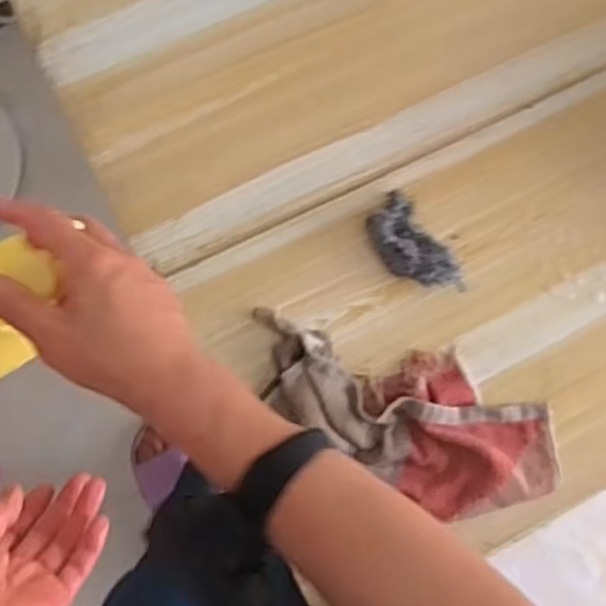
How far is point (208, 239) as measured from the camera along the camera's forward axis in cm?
76.7

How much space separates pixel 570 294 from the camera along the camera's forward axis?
0.793 meters

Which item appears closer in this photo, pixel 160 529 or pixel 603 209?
pixel 160 529

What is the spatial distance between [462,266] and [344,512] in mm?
467

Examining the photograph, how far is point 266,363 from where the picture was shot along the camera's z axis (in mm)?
757

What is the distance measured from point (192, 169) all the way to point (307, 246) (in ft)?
0.453

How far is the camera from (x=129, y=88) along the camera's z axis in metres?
0.755

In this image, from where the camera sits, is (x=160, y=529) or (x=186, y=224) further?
(x=186, y=224)

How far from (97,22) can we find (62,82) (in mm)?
70

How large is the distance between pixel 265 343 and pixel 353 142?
22.1cm

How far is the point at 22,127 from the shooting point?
4.028 ft

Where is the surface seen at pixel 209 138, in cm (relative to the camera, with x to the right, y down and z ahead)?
(-9.3, -16.6, 77.2)

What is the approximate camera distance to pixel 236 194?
2.534ft

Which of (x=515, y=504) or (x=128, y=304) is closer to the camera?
(x=128, y=304)

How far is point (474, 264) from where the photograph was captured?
77.8cm

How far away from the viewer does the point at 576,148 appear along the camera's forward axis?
0.794 metres

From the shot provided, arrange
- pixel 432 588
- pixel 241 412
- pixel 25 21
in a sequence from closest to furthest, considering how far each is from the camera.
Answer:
pixel 432 588 < pixel 241 412 < pixel 25 21

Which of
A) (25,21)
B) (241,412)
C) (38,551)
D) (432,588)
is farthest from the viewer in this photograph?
(25,21)

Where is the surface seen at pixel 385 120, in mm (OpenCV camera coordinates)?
(85, -188, 777)

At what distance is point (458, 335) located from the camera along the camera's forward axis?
78.0cm

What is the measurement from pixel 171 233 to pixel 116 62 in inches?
6.90

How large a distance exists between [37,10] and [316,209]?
0.331m

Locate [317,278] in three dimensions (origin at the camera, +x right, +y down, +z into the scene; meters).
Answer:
(0.015, -0.026, 0.773)
